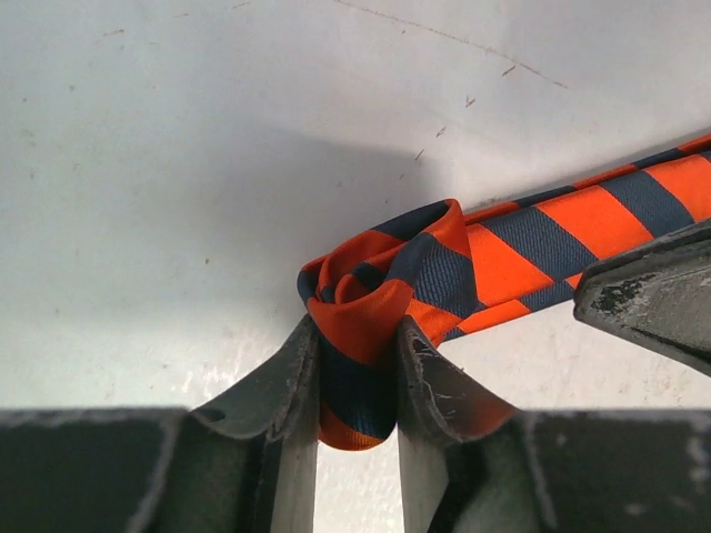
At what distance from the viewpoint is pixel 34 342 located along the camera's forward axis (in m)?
0.140

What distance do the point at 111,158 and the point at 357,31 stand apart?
8.2 cm

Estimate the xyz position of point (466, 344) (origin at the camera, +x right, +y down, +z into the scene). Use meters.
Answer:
(0.046, 0.033, 0.197)

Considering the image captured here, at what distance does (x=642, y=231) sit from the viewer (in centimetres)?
19.6

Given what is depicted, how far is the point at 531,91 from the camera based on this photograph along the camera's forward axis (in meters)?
0.177

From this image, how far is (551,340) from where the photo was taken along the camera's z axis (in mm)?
214

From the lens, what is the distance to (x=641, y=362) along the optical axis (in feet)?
0.791

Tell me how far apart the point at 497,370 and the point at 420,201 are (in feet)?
0.283

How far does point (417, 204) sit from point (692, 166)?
0.128 metres

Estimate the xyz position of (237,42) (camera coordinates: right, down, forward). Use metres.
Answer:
(-0.034, -0.065, 0.138)

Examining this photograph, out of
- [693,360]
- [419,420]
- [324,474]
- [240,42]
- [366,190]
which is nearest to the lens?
[419,420]

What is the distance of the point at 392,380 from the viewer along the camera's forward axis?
12.4 cm

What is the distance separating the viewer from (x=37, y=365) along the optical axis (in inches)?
5.61

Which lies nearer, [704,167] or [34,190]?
[34,190]

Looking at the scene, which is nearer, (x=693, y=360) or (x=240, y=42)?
(x=693, y=360)

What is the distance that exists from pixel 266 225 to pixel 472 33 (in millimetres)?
97

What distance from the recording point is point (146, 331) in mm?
151
